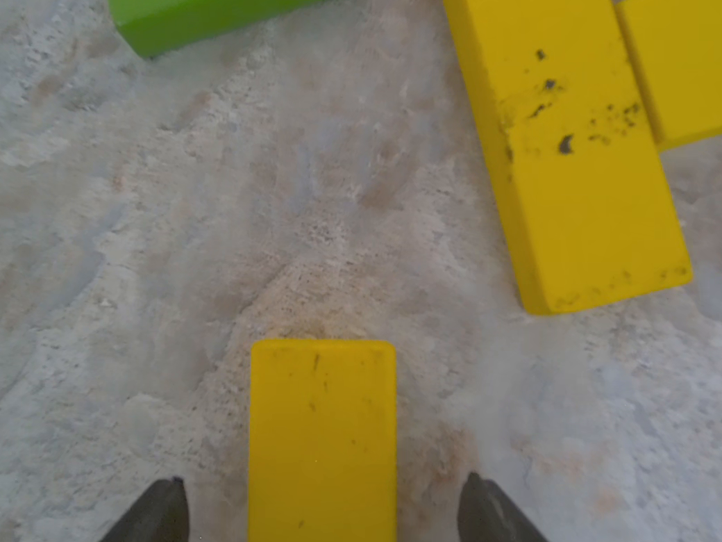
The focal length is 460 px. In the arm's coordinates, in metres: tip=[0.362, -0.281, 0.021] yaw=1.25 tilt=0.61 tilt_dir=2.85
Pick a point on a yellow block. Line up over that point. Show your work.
Yellow block: at (323, 408)
Going straight down, the gripper lands at: (325, 495)
Error right in the image ~ 0.000 m
Error up in the image ~ 0.018 m
Image right, in the arm's axes = (cos(yaw), sin(yaw)) = (cos(1.25), sin(1.25)) = (0.315, 0.949)
Image up, in the arm's axes = (-sin(yaw), cos(yaw)) = (-0.949, 0.315)
Move = error right * image right + error up * image up = 0.000 * (0.315, 0.949) + 0.018 * (-0.949, 0.315) = (-0.017, 0.006) m
Target = tip + move = (0.362, -0.281) + (-0.017, 0.006) = (0.345, -0.275) m
Length of the move = sqrt((-0.017)**2 + 0.006**2) = 0.018 m
Lined up to begin with (within 0.02 m)? 0.018 < 0.02, so yes
